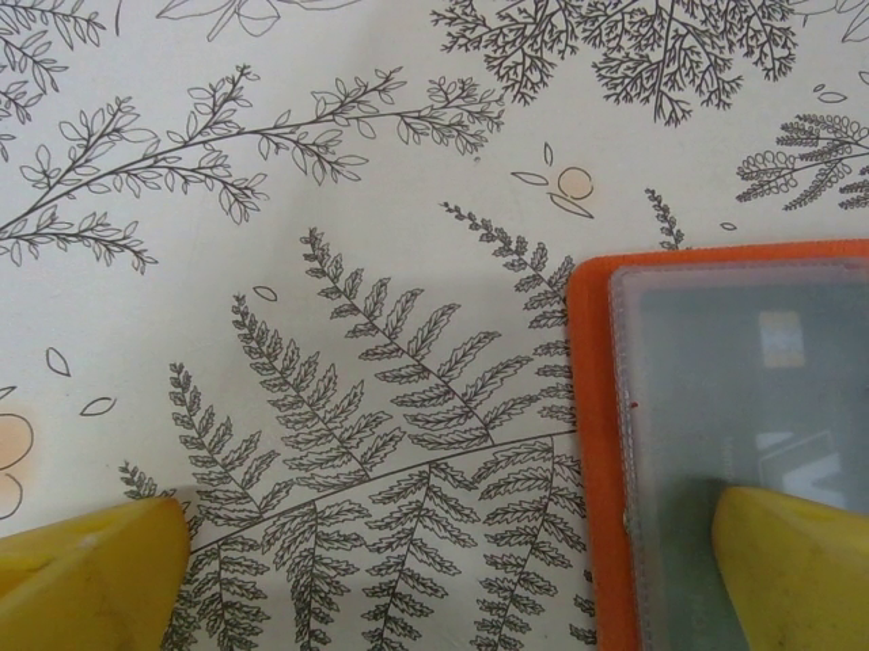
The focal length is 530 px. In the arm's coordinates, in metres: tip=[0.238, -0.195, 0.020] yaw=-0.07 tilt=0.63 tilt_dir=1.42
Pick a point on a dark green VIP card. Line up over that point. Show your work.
Dark green VIP card: pixel (743, 366)
Where the gripper would land: (446, 512)
Error right in the image ≈ 0.055 m
Error up in the image ≈ 0.027 m
Image right, in the arm's axes = (cos(yaw), sin(yaw)) = (cos(-0.07), sin(-0.07)) = (0.998, -0.070)
Image up, in the arm's axes = (-sin(yaw), cos(yaw)) = (0.070, 0.998)
Move = error right × image right + error up × image up = 0.055 × (0.998, -0.070) + 0.027 × (0.070, 0.998) = (0.057, 0.023) m
Goal = tip + move = (0.238, -0.195) + (0.057, 0.023) = (0.295, -0.172) m
Distance to move = √(0.057² + 0.023²) = 0.061 m
Already lined up (within 0.02 m)? 0.061 ≥ 0.02, so no
